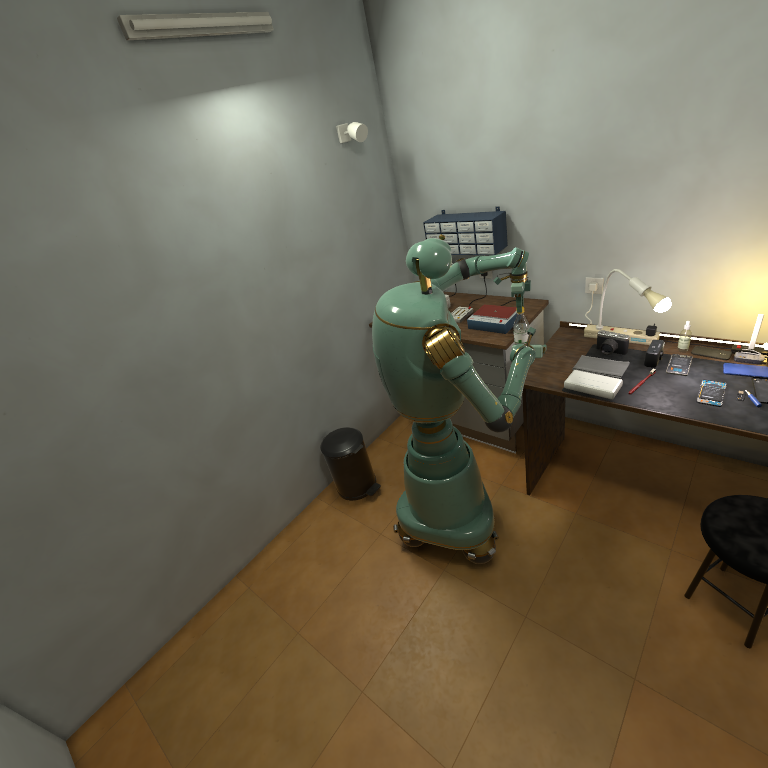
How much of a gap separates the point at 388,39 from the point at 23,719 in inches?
131.16

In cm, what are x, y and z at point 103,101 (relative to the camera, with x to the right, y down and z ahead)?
(-92.9, -93.5, 137.4)

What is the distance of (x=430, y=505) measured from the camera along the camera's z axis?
70.47 inches

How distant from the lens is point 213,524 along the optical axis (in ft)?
6.658

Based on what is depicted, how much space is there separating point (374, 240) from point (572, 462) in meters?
1.719

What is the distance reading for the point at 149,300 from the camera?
1604mm

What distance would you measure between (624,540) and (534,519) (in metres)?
0.394

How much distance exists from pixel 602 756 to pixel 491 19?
279.8 centimetres

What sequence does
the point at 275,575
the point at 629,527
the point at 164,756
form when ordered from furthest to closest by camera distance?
the point at 275,575 → the point at 629,527 → the point at 164,756

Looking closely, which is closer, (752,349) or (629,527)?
(752,349)

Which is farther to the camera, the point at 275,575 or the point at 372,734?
the point at 275,575

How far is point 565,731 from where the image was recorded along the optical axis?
4.591ft

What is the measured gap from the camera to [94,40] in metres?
1.325

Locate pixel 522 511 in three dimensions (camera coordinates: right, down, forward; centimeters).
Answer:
(71.7, 66.0, 214.7)

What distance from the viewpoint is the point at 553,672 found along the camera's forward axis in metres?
1.544

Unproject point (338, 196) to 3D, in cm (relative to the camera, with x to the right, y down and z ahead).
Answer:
(-24.1, -99.3, 219.7)

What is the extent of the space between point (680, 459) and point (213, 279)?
2.493 metres

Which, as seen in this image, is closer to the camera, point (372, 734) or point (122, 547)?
point (372, 734)

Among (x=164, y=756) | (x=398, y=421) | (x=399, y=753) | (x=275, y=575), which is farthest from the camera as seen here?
(x=398, y=421)

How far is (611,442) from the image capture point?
2.402 meters

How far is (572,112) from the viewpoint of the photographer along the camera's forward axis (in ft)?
5.816

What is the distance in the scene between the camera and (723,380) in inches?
61.04

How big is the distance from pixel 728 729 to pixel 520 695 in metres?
0.629
